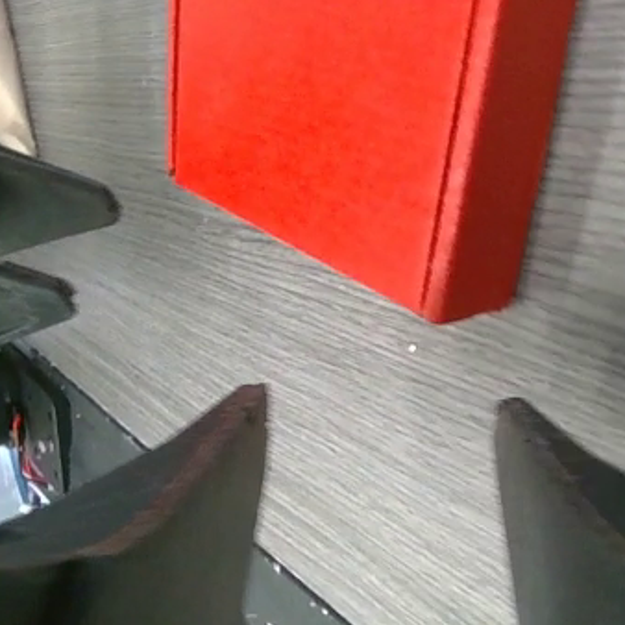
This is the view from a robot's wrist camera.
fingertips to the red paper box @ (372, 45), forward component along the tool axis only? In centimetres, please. 5.9 centimetres
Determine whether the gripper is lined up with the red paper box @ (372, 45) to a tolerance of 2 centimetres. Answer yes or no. no
